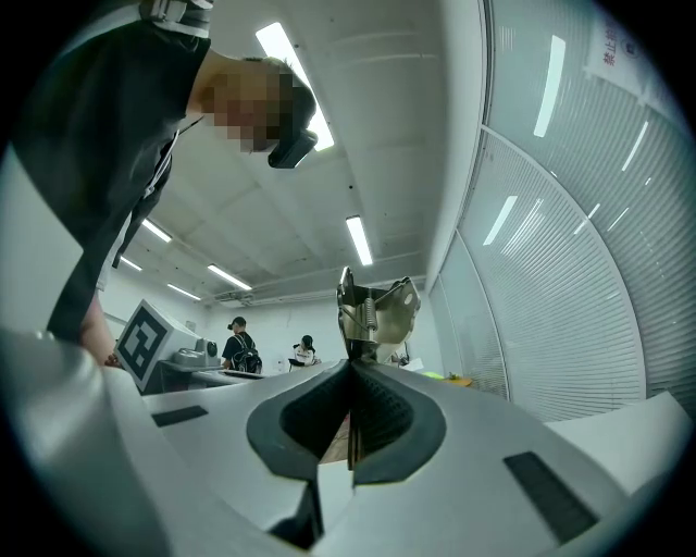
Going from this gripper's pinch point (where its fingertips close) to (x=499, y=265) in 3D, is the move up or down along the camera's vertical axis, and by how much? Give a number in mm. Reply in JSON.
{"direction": "up", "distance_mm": 159}

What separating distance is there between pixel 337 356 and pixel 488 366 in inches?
116.69

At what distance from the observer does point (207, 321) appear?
4652 millimetres

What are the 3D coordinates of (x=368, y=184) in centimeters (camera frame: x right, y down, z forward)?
(28.8, -157.1, 248.2)

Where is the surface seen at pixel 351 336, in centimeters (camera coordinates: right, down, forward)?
(0.1, 3.9, 10.8)

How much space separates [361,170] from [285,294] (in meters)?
3.671

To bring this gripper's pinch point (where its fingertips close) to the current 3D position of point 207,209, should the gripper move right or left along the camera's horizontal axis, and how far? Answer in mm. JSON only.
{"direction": "left", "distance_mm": 2855}

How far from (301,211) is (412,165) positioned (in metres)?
2.081

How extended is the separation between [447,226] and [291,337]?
4.133 metres

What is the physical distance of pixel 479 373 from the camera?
1.371 metres

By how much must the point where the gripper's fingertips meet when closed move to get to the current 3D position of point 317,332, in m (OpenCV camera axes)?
(-0.824, 1.254, 3.807)

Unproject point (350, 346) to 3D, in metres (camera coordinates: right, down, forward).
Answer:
(0.000, 0.046, 0.108)

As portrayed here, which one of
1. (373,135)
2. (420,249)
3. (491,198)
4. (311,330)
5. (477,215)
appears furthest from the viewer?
(311,330)

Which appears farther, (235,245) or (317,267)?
(317,267)

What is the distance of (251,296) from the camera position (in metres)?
4.639

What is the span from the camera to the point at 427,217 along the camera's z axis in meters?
2.580

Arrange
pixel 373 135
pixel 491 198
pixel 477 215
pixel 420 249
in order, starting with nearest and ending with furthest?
pixel 491 198 < pixel 477 215 < pixel 373 135 < pixel 420 249

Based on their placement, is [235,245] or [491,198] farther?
[235,245]

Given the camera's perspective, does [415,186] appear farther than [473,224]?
Yes

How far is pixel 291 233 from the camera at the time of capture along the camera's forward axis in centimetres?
334.7

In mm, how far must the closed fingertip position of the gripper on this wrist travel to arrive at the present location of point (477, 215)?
1710

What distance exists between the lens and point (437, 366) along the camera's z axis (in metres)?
2.811

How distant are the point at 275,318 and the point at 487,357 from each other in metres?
4.735

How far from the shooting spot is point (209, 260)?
381.0cm

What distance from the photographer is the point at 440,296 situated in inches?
103.46

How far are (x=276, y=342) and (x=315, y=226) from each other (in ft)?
10.348

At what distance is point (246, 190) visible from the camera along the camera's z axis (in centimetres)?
238.2
